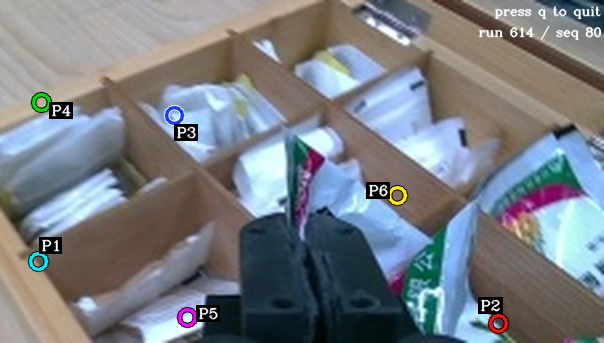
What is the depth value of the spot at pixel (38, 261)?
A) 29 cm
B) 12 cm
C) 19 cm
C
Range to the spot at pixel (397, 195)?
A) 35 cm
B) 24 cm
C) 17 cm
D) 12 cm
B
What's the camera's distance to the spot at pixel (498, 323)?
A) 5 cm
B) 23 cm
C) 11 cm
B
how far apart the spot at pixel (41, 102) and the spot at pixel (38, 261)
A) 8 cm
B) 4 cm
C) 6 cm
A
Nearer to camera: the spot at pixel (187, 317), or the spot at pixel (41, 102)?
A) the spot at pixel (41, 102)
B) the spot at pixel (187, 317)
B
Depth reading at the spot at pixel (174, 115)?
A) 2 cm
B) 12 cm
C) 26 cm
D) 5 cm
C
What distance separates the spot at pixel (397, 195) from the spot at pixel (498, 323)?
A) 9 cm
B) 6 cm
B
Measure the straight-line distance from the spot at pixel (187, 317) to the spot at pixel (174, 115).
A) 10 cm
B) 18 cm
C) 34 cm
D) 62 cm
A
